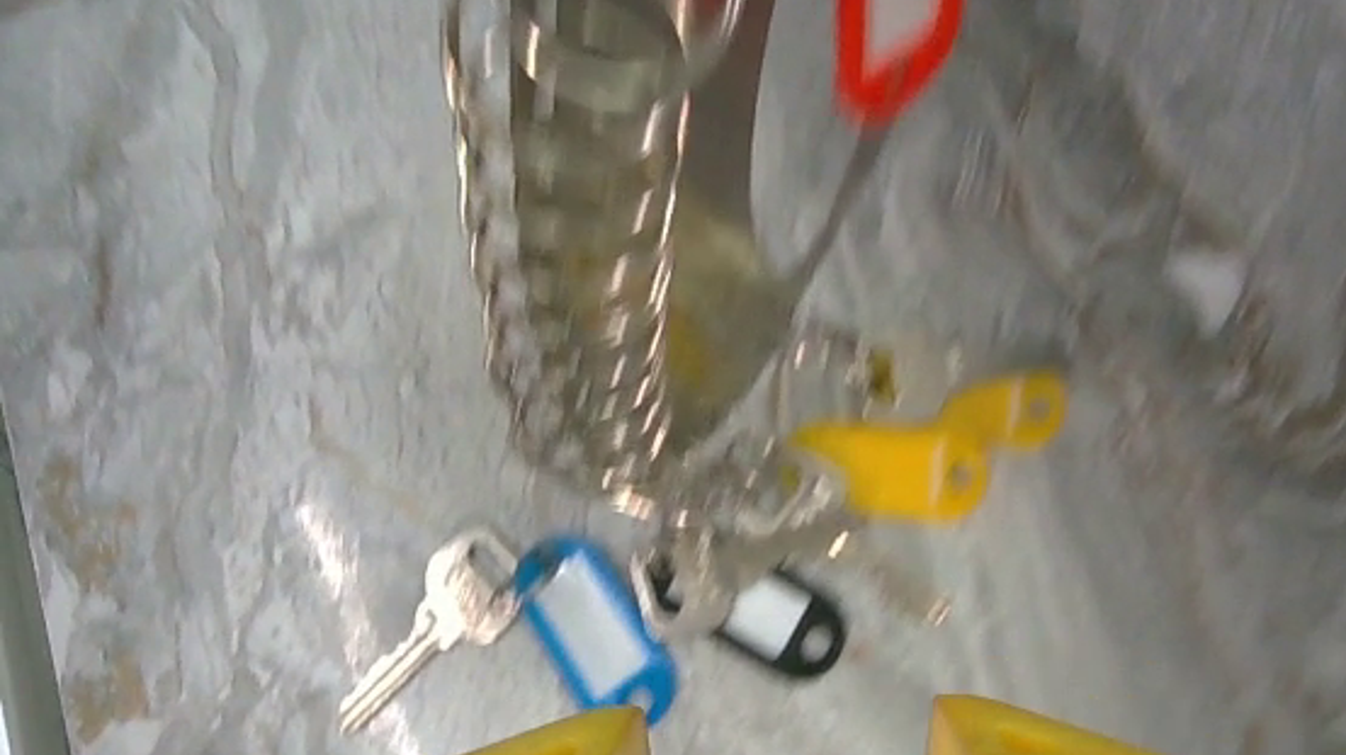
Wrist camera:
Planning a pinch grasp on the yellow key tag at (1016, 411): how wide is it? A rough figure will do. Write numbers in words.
Seventeen millimetres
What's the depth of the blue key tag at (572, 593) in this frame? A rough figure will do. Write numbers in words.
Two hundred sixteen millimetres
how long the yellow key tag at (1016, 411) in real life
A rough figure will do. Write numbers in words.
Thirty millimetres
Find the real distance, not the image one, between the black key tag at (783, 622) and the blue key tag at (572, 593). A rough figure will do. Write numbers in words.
Forty-nine millimetres
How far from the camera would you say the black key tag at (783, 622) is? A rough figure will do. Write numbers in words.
Two hundred fifteen millimetres
